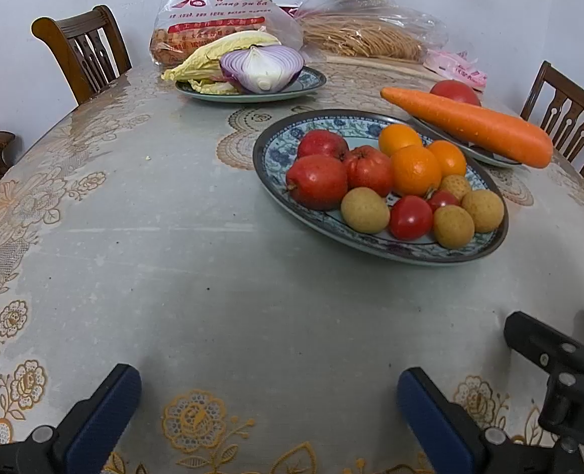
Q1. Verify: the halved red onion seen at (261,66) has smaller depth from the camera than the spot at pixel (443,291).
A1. No

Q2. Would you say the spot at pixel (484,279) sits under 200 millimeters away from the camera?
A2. Yes

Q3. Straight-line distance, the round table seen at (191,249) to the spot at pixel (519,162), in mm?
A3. It comes to 309 millimeters.

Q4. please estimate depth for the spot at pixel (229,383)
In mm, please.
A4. 106 millimeters.

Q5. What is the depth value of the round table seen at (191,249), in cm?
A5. 15.4 centimeters from the camera.

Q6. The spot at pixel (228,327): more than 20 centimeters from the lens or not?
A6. No

